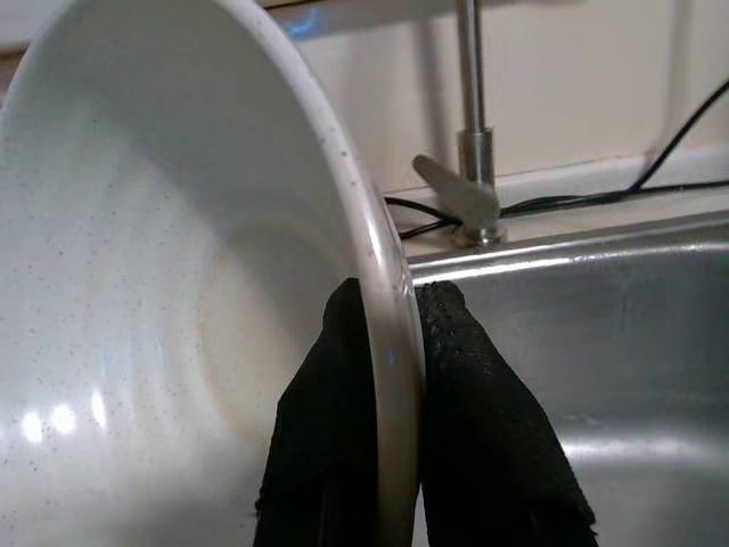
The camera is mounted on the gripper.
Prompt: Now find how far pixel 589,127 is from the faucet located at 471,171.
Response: Approximately 13.9 cm.

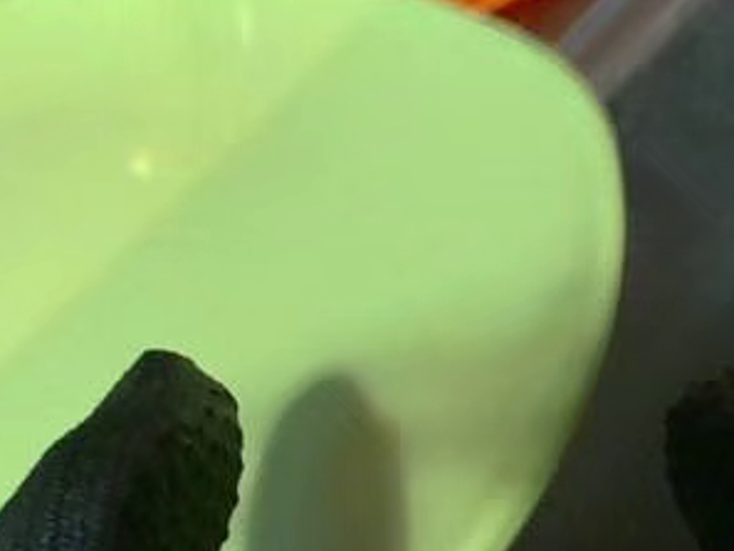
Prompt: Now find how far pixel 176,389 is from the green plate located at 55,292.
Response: Approximately 8.6 cm.

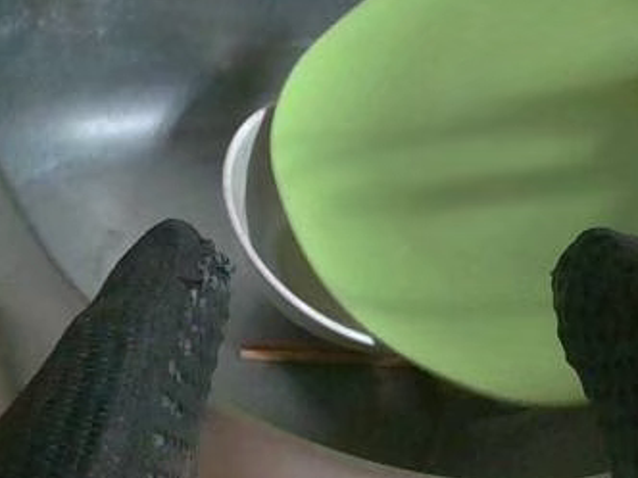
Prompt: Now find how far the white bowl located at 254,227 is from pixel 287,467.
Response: Approximately 24.9 cm.

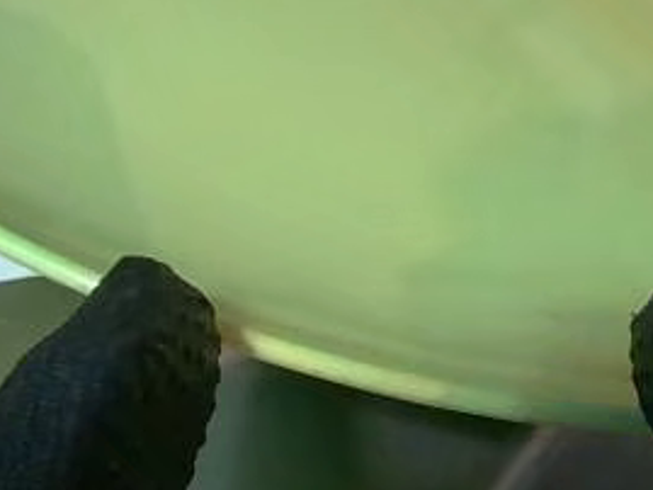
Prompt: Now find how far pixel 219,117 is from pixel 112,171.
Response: Approximately 2.2 cm.

